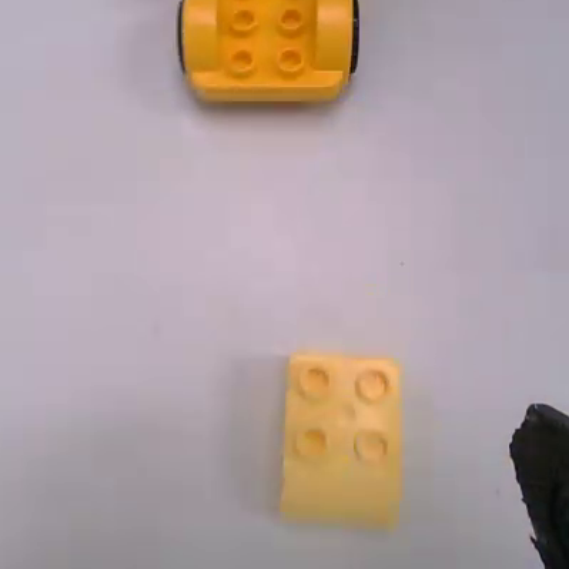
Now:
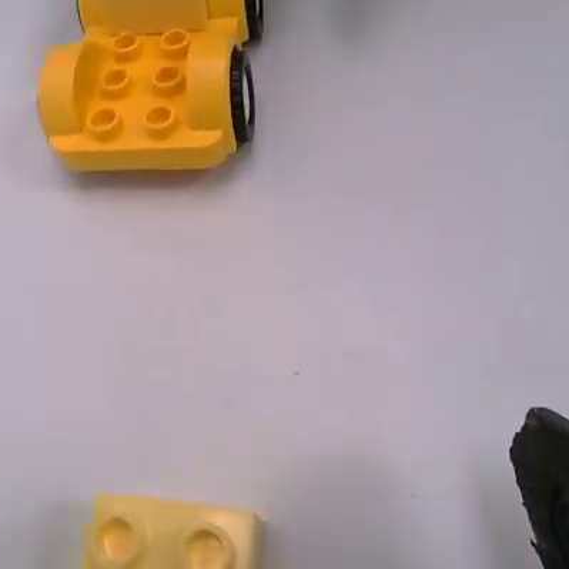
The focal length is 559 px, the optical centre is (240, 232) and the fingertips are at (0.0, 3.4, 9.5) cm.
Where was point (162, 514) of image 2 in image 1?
[346, 363]
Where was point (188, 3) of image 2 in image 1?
out of view
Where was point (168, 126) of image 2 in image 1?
[299, 69]
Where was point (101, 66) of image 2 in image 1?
[230, 5]
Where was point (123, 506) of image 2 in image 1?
[320, 359]
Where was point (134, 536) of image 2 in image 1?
[331, 377]
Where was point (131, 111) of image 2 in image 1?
[262, 51]
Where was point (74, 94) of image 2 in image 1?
[217, 38]
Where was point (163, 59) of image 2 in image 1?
out of view
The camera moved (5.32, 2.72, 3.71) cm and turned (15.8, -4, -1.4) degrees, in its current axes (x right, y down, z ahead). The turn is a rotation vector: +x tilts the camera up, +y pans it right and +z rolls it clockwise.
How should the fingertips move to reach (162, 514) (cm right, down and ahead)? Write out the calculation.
Same point in image 1: (346, 363)
Lens distortion: small
Corrected for the turn = (346, 363) rotated by (-15.8, 4, 1.4) degrees = (396, 549)
Shift in x = 396 − 162 = 234 px
Pixels from centre = 396 − 240 = 156 px
Depth = (focal length × move right − pixels from centre × move ahead) ÷ shift = (559 × 5.32 − 156 × 3.71) ÷ 234 = (2973.88 − 578.76) ÷ 234 = 2395.12 ÷ 234 = 10.2 cm
Right of the camera = (x − centre x) × depth ÷ focal length = (162 − 240) × 10.2 ÷ 559 = -1.4 cm
Down from the camera = (y − centre y) × depth ÷ focal length = (514 − 232) × 10.2 ÷ 559 = 5.1 cm
Offset = (right, down, depth) − fingertips = (-1.4, 5.1, 10.2) − (0.0, 3.4, 9.5) = (-1.4, 1.7, 0.7) cm
If I closed now, would that point be between the fingertips? no
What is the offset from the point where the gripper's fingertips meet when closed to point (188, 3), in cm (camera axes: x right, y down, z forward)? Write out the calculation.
Same point in image 1: out of view, so can't triangulate
Depth by eye ≈ 16.8 cm
Right of the camera = (x − centre x) × depth ÷ focal length = (188 − 240) × 16.8 ÷ 559 = -1.6 cm
Down from the camera = (y − centre y) × depth ÷ focal length = (3 − 232) × 16.8 ÷ 559 = -6.9 cm
Offset = (right, down, depth) − fingertips = (-1.6, -6.9, 16.8) − (0.0, 3.4, 9.5) = (-1.6, -10.3, 7.3) cm
If I closed now, would that point be between the fingertips? no
